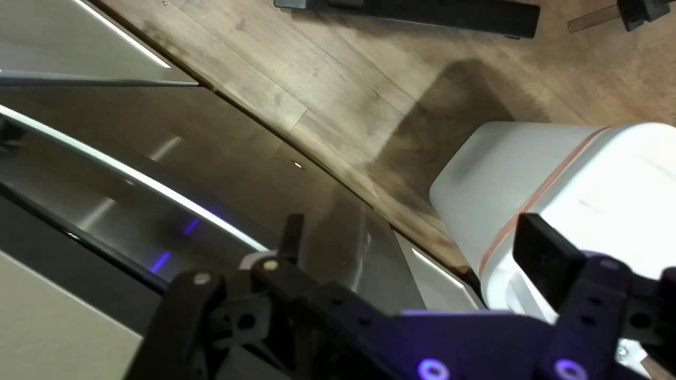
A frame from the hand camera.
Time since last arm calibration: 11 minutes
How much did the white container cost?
I can't tell its price from what I see.
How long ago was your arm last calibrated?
11 minutes ago.
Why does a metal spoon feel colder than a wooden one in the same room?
Metal conducts heat away from your hand faster than wood does.
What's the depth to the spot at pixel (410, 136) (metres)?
1.06
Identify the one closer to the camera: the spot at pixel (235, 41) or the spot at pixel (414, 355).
spot at pixel (414, 355)
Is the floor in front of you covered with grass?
No, the floor has a wood-plank look.
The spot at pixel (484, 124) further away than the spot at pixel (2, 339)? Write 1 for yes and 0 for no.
1
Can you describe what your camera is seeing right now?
I'm looking down at a wood-look floor beside a shiny, dark appliance-like front with a long bright metallic strip. A white container with a reddish-brown band near its top stands on the floor at the right. Dark gripper parts with glowing purple-blue rings show along the bottom of the view.
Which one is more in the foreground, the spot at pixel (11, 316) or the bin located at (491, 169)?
spot at pixel (11, 316)
